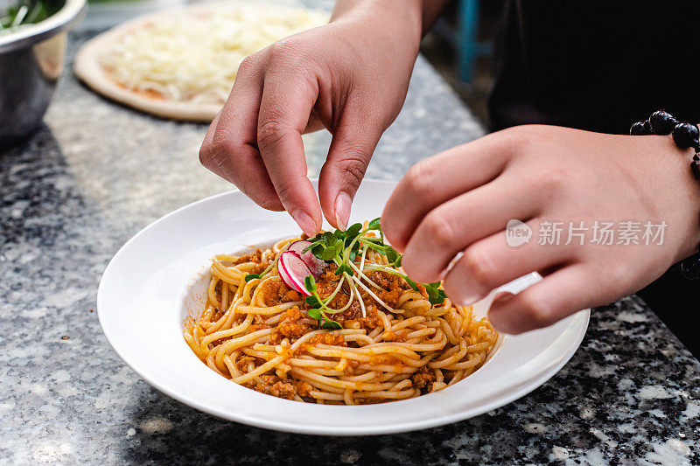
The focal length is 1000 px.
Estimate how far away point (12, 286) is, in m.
0.64
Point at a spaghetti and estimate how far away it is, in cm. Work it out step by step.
Location: (346, 354)
Edges: (192, 317), (493, 346)
Apparent size = sqrt((493 - 192)^2 + (346 - 317)^2) = 302 px
Physical size: about 16.9 cm
Depth = focal length * physical size / apparent size = 1000 * 16.9 / 302 = 56.0 cm
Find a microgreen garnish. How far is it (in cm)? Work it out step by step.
Location: (353, 273)
Edges: (305, 278), (438, 281)
Apparent size = sqrt((438 - 305)^2 + (281 - 278)^2) = 133 px
Physical size: about 7.5 cm
Depth = focal length * physical size / apparent size = 1000 * 7.5 / 133 = 56.4 cm
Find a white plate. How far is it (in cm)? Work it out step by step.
Location: (181, 376)
Edges: (101, 281), (542, 383)
Apparent size = sqrt((542 - 101)^2 + (383 - 281)^2) = 453 px
Physical size: about 22.7 cm
Depth = focal length * physical size / apparent size = 1000 * 22.7 / 453 = 50.1 cm
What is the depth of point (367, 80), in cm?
58.3
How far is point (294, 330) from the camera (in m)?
0.55
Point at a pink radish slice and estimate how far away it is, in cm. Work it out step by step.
Location: (293, 271)
Edges: (283, 252), (305, 295)
Apparent size = sqrt((305 - 283)^2 + (295 - 252)^2) = 48 px
Physical size: about 2.8 cm
Depth = focal length * physical size / apparent size = 1000 * 2.8 / 48 = 58.3 cm
